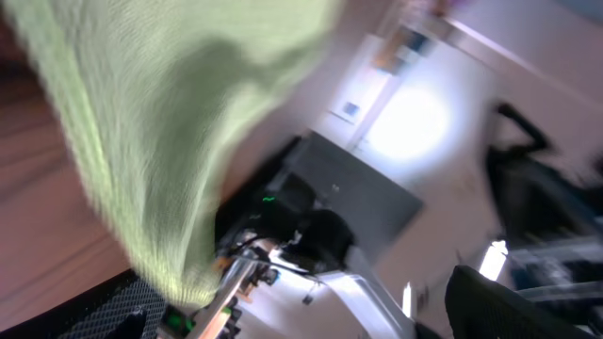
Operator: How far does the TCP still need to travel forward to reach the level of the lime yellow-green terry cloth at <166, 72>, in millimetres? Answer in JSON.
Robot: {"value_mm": 61}
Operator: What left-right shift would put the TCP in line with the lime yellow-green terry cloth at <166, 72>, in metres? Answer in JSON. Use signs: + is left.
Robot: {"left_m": 0.057}
